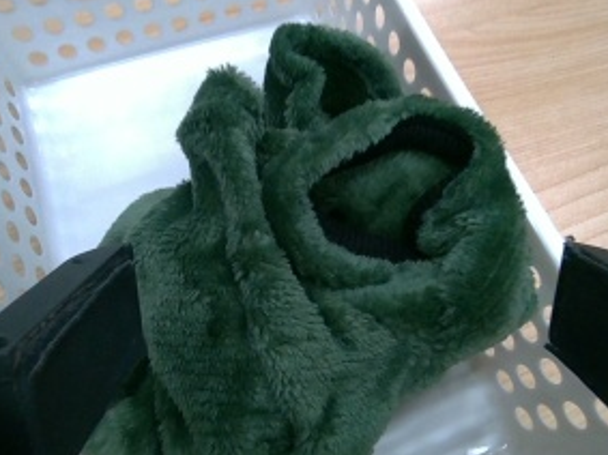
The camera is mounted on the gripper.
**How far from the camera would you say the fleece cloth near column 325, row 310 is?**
Approximately 10.7 cm

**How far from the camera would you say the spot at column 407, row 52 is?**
Approximately 17.1 cm

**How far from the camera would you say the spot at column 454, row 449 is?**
Approximately 17.7 cm

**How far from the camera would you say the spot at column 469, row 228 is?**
Approximately 11.0 cm

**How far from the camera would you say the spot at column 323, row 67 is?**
Approximately 16.8 cm

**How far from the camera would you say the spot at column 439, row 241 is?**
Approximately 11.5 cm

